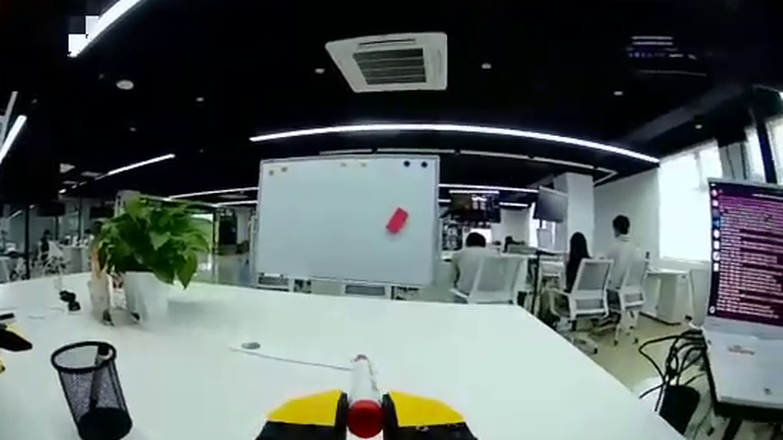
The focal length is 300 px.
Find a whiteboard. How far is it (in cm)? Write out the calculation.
Position in the image: (326, 207)
Endpoints: (257, 220), (437, 220)
Size in the image = 437 - 257 = 180 px
Physical size ≈ 92.1 cm
Depth = focal length · physical size / size in the image = 300 · 92.1 / 180 = 153.5 cm
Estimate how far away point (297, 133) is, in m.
4.374
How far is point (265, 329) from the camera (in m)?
0.716
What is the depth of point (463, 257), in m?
2.640
